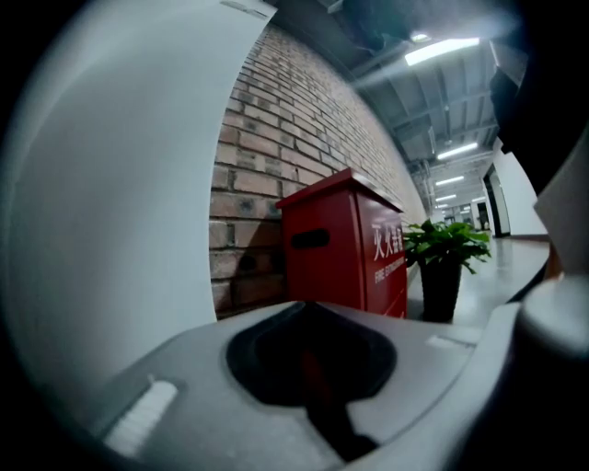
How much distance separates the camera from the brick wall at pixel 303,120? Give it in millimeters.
456 mm
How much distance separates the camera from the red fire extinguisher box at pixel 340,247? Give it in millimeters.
195 mm
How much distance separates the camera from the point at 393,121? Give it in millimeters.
1917 mm
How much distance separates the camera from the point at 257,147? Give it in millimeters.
321 mm
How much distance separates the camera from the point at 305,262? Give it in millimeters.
251 mm
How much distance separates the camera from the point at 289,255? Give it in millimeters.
288 mm
